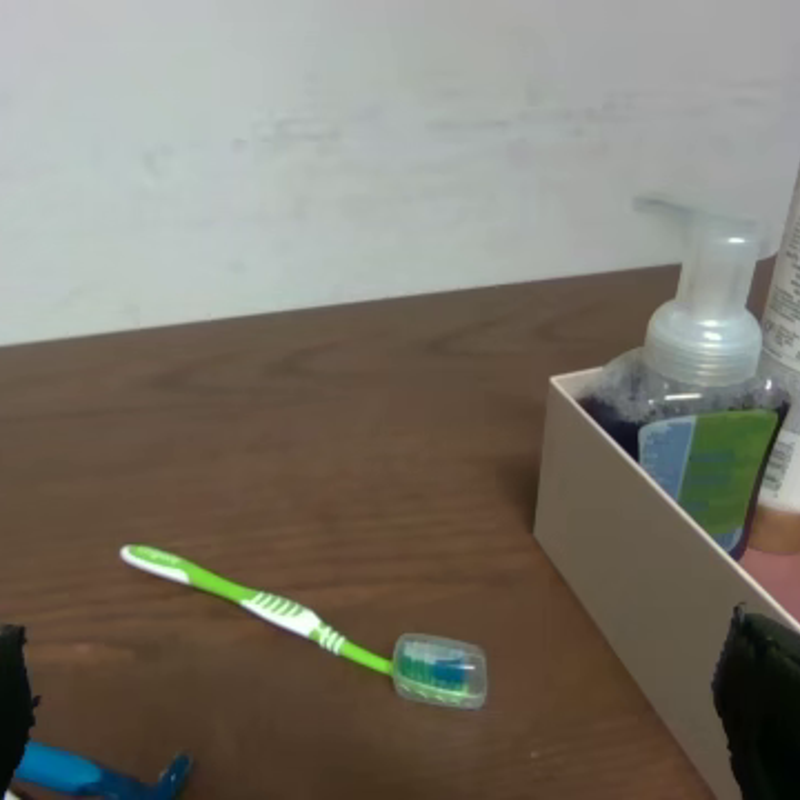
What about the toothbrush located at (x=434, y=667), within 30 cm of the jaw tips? Yes
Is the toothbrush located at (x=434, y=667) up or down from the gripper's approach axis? Down
